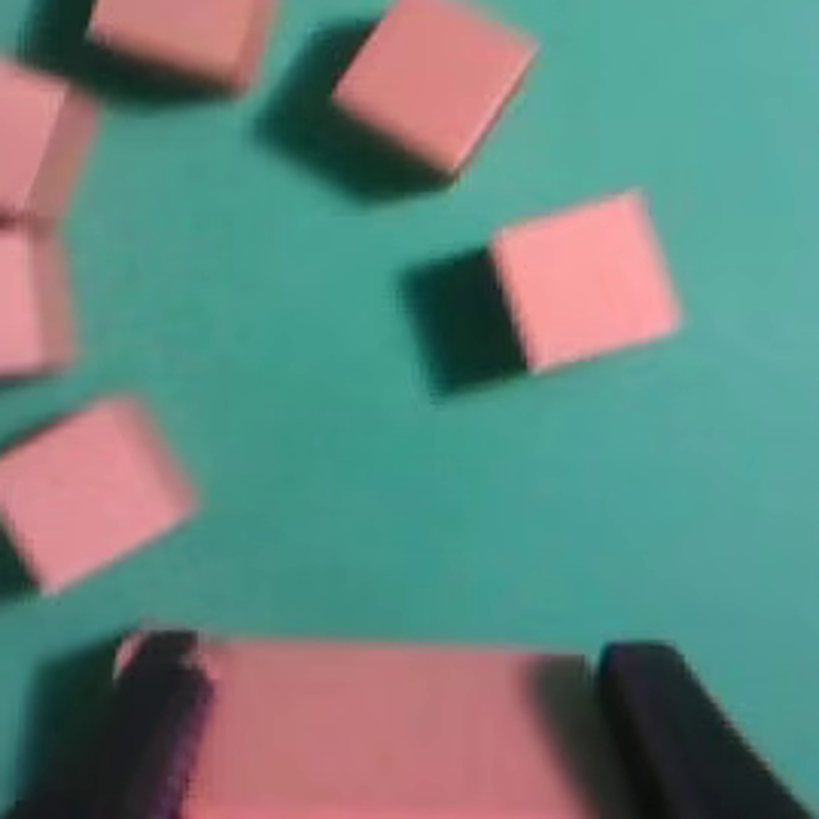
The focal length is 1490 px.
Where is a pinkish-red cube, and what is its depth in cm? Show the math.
Location: (583, 272)
Edges: (508, 304), (663, 259)
Apparent size = sqrt((663 - 508)**2 + (304 - 259)**2) = 161 px
Physical size ~ 3.2 cm
Depth = focal length * physical size / apparent size = 1490 * 3.2 / 161 = 29.6 cm
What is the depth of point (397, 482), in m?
0.324
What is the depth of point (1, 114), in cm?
30.1
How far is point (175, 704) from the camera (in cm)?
10.4
